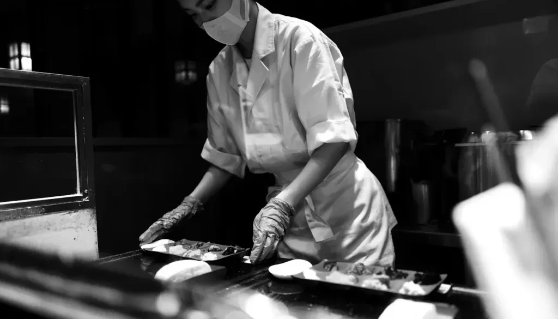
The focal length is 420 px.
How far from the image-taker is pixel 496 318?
662 millimetres

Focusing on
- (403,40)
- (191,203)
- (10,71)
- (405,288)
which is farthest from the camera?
(403,40)

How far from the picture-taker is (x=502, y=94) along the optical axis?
221cm

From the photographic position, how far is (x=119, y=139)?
1931mm

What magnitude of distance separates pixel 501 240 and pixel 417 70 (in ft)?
3.57

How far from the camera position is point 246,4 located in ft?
4.55

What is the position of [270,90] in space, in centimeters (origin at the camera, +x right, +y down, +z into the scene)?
(-3, -23, 143)

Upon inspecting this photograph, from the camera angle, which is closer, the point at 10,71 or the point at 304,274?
the point at 304,274

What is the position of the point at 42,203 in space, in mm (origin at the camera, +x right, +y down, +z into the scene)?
(-619, 114, 1094)

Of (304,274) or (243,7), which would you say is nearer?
(304,274)

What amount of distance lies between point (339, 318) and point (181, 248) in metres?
0.69

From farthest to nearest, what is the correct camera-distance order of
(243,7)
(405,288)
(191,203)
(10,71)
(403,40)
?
(403,40) → (191,203) → (243,7) → (10,71) → (405,288)

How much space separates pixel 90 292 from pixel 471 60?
2.35 meters

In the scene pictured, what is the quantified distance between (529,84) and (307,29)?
1.41 metres

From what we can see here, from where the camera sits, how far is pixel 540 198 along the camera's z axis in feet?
5.73

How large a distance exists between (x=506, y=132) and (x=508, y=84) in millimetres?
334

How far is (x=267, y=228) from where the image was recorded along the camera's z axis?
46.5 inches

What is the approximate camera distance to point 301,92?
1306mm

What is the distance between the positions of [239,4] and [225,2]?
2.0 inches

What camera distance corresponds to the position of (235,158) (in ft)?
5.60

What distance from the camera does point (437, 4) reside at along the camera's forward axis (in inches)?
81.9

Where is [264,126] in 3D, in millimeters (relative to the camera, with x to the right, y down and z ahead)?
(-50, -115, 1448)

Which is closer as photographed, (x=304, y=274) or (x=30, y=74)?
(x=304, y=274)
